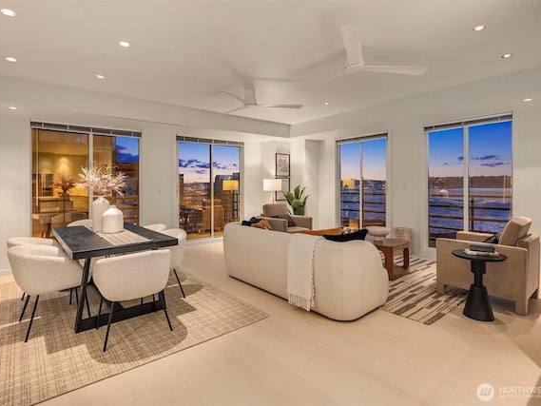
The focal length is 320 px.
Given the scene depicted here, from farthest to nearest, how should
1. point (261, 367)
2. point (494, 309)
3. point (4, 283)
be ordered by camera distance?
1. point (4, 283)
2. point (494, 309)
3. point (261, 367)

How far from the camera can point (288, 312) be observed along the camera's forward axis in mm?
3211

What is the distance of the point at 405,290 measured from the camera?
12.7ft

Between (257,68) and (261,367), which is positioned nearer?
(261,367)

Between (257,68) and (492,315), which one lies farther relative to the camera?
(257,68)

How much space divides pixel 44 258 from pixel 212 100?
3.28 m

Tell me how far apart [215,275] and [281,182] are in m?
3.29

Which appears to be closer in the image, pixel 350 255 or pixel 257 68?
pixel 350 255

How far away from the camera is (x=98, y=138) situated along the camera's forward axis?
5471 mm

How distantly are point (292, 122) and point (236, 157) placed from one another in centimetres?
156

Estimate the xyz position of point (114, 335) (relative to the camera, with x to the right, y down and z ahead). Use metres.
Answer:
(-1.34, 1.14, 2.68)

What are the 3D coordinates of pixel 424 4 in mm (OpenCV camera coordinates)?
(1166, -1508, 2453)

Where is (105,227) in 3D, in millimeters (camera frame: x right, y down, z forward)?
(-1832, 274, 3451)

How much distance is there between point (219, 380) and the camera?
210cm

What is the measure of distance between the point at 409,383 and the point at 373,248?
4.19 ft

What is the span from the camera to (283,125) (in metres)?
6.99

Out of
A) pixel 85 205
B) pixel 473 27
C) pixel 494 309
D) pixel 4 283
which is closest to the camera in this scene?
pixel 473 27

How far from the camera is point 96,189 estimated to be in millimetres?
3622

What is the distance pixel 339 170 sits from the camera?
733 centimetres

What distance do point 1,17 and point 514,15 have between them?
163 inches

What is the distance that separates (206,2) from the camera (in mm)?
2360

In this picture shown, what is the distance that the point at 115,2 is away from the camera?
7.63 ft

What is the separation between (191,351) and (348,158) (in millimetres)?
5672
